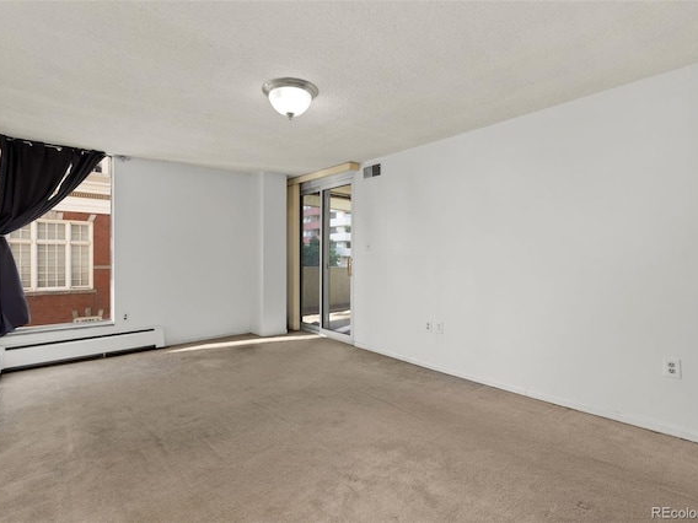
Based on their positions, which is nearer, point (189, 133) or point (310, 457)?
point (310, 457)

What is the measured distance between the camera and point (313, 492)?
2.00 metres

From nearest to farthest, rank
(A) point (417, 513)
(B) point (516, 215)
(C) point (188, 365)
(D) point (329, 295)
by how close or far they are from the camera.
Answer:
(A) point (417, 513) → (B) point (516, 215) → (C) point (188, 365) → (D) point (329, 295)

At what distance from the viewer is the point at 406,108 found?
325 centimetres

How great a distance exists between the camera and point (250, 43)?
86.5 inches

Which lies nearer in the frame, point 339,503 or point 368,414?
point 339,503

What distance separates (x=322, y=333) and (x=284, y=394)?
96.5 inches

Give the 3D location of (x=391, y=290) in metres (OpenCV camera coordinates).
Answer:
(0.51, 0.35, 4.75)

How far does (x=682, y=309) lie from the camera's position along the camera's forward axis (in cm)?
266

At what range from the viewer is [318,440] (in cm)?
258

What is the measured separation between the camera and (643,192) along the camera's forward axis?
111 inches

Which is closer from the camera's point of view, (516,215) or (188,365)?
(516,215)

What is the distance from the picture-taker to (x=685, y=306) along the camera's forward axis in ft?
8.70

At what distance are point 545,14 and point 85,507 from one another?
3331 millimetres

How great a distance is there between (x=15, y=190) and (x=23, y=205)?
0.53 feet

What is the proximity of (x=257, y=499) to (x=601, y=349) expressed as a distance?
8.73 feet

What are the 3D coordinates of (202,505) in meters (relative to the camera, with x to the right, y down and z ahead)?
(-0.72, 1.19, 1.89)

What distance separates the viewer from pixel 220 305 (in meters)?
5.74

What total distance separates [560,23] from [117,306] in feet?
16.9

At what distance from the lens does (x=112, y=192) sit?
4725mm

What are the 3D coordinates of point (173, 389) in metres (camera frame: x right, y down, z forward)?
(-1.61, 1.17, 3.52)

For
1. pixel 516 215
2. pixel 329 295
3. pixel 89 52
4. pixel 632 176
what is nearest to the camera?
pixel 89 52

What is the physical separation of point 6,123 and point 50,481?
3260mm
